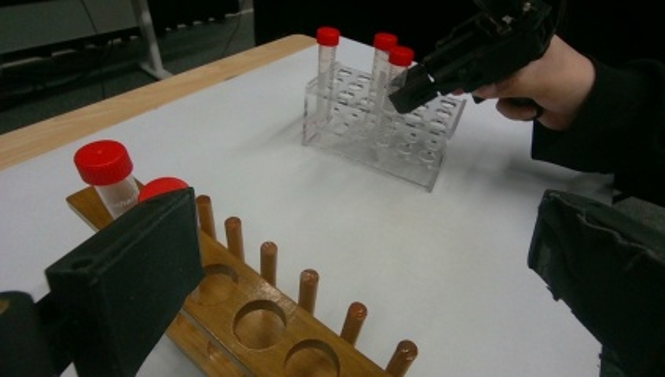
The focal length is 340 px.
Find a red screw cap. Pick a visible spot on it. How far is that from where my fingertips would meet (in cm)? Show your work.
Where the fingertips would meet: at (361, 211), depth ≈ 11.4 cm
Red screw cap: at (102, 161), depth ≈ 14.8 cm
Forward = object depth - fingertip depth = 14.8 - 11.4 = 3.4 cm
Right of the fingertips ≈ -11.0 cm
Down from the fingertips ≈ -2.0 cm
Straight-line distance = sqrt(forward^2 + right^2 + down^2) = sqrt(3.4^2 + (-11.0)^2 + (-2.0)^2) = 11.7 cm
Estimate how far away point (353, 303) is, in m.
0.17
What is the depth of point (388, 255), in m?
0.29
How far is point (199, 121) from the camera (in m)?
0.41
